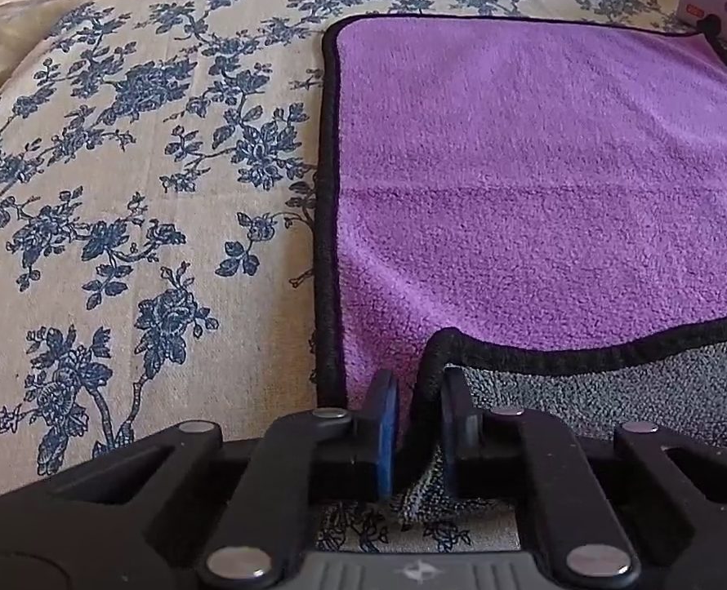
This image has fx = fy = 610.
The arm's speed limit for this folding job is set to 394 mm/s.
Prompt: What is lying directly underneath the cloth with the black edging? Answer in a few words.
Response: A floral-patterned fabric

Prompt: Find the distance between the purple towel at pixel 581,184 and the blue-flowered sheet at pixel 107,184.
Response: approximately 21.5 cm

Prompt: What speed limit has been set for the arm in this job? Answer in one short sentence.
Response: The arm's speed limit is 394 mm/s.

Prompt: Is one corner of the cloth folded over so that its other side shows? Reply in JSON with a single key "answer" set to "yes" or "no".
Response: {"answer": "yes"}

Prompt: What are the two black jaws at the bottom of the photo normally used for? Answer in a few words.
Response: Gripping and holding things

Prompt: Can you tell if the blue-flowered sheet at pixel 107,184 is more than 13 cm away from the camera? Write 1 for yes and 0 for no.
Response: 1

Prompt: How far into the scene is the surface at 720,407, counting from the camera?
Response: approximately 16.0 cm

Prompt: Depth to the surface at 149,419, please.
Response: approximately 18.3 cm

